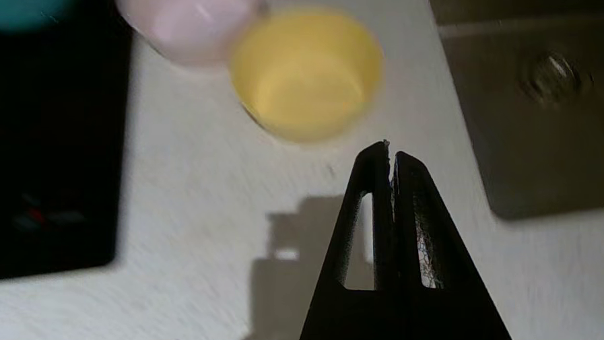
Operator: Given the point at [149, 270] and the pink bowl at [190, 0], return the one closer to the camera.
(A) the pink bowl at [190, 0]
(B) the point at [149, 270]
Robot: B
Operator: quick check: the point at [284, 91] or the point at [490, 95] closer to cam?
(A) the point at [284, 91]
(B) the point at [490, 95]
Robot: A
Operator: Tell me the distance between the camera and the yellow bowl at [306, 71].
(A) 27.7 cm
(B) 39.9 cm
Robot: B
Operator: Between the point at [514, 170] and the point at [508, 306], what's closest to the camera?
(A) the point at [514, 170]
(B) the point at [508, 306]
Robot: B
Operator: How far back from the lens is the point at [264, 195]?
(A) 20.9 cm
(B) 34.8 cm
Robot: B
